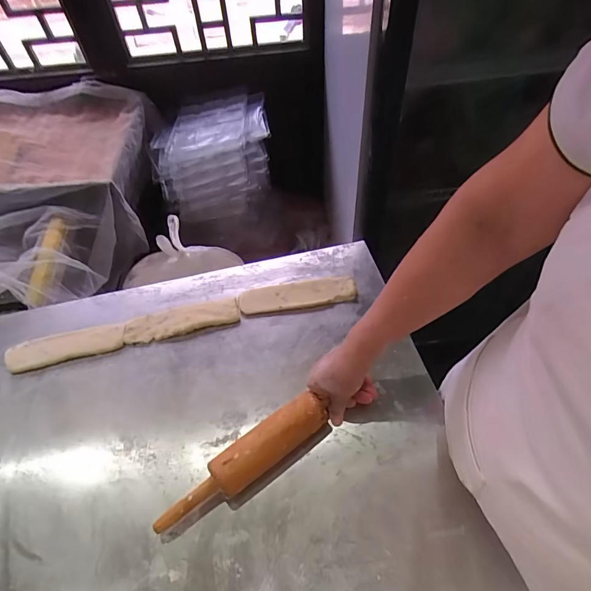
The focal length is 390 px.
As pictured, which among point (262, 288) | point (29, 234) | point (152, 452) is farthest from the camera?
point (29, 234)

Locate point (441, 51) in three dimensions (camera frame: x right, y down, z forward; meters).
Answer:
(0.235, -0.393, 0.628)

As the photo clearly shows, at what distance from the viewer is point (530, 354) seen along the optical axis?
29.7 cm

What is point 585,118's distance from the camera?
0.243 meters

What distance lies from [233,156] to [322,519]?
88.5 cm

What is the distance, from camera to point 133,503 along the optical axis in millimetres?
527

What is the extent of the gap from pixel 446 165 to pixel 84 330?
2.605ft

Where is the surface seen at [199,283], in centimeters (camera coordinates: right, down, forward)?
(-18.6, -2.2, 75.1)

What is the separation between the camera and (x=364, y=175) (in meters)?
0.767

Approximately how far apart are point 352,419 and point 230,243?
2.721ft

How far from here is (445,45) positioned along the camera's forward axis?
0.624 m

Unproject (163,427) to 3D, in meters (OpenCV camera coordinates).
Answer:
(-0.198, 0.198, 0.587)

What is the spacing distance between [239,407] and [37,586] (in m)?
0.317

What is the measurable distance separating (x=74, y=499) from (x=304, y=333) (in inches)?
15.95

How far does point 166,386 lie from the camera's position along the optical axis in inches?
24.46

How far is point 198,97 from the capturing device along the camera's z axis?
3.661 ft

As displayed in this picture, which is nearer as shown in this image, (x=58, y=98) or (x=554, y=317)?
(x=554, y=317)

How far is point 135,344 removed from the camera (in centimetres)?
67.3

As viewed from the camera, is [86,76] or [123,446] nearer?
[123,446]

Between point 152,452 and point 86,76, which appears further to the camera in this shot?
point 86,76

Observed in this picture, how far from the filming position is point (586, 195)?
0.893 feet

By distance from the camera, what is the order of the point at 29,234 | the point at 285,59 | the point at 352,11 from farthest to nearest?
the point at 285,59
the point at 352,11
the point at 29,234

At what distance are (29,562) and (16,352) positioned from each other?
32.3cm
